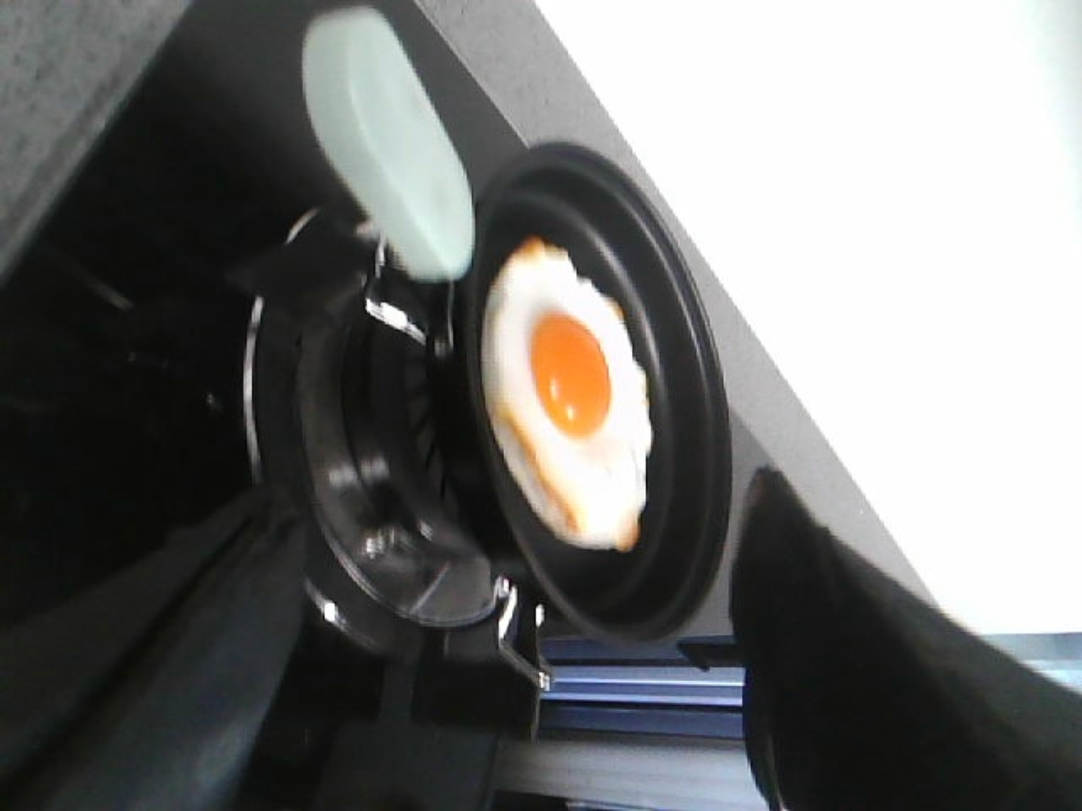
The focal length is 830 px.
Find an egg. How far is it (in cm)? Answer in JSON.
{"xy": [562, 375], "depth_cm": 27.4}
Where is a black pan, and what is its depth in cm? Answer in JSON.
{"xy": [562, 195], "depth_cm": 30.8}
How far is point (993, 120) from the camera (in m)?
0.484
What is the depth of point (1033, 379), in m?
0.672
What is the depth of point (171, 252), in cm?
25.2
